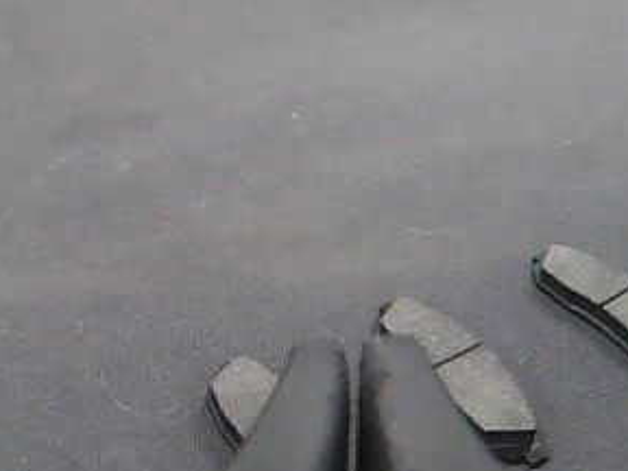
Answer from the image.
The distance between the camera and the spot at (459, 151) comes out to 27 inches.
The distance between the camera and the spot at (343, 341) comes out to 20 inches.
The distance between the camera and the spot at (568, 295) comes out to 22 inches.
